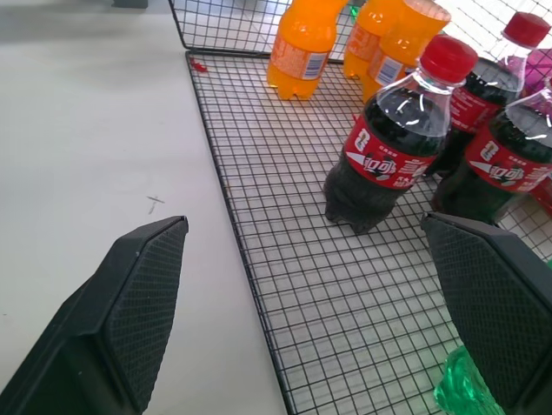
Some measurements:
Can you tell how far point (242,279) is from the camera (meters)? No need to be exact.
About 0.25m

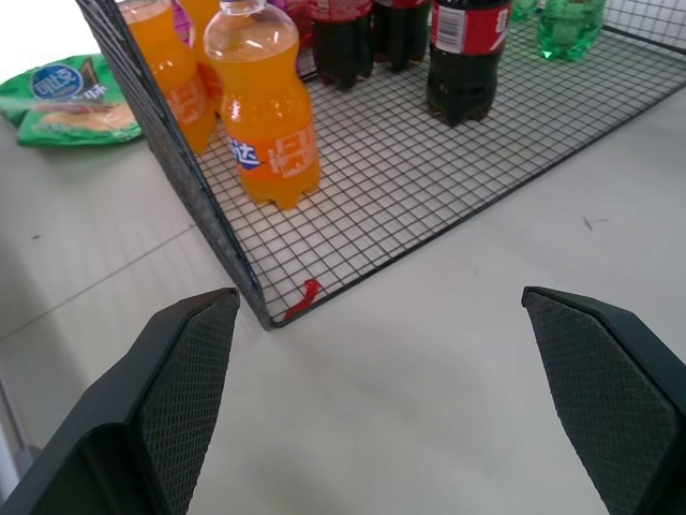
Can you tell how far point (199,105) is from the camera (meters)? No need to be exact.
About 0.36m

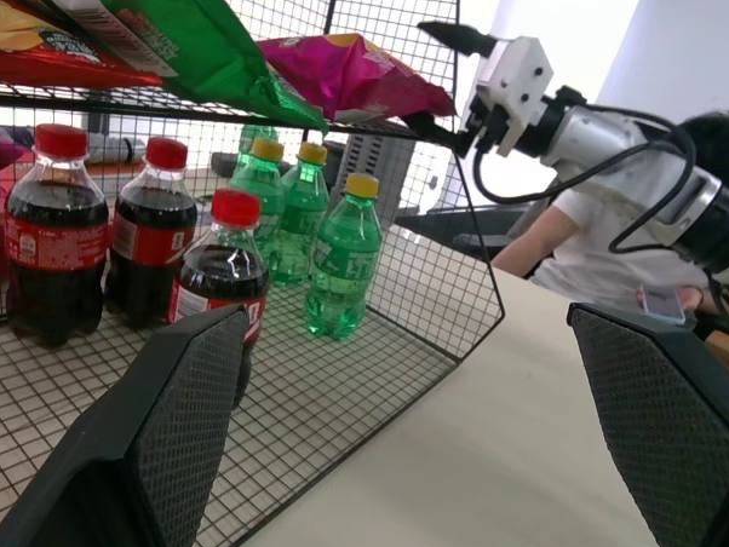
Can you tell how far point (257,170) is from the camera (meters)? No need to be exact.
About 0.44m

